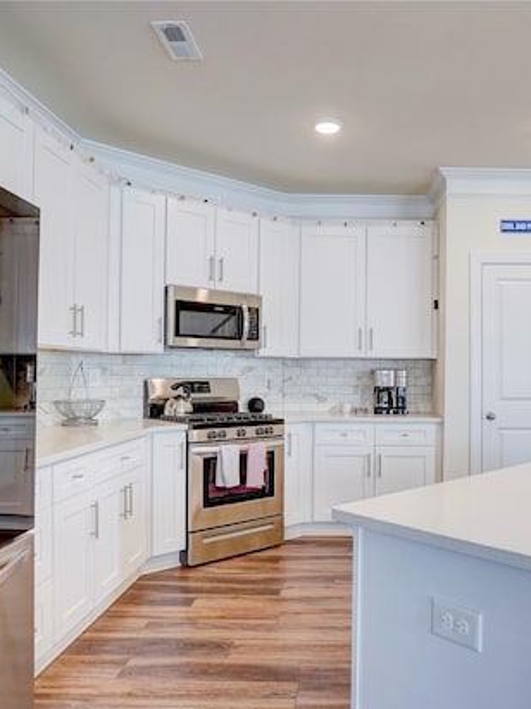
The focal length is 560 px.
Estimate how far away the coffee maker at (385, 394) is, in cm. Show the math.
Edges: (384, 368), (384, 414)
True size ≈ 37.2 cm
Size in the image = 414 - 368 = 46 px
Distance from the camera = focal length × true size / size in the image = 560 × 37.2 / 46 = 452.9 cm
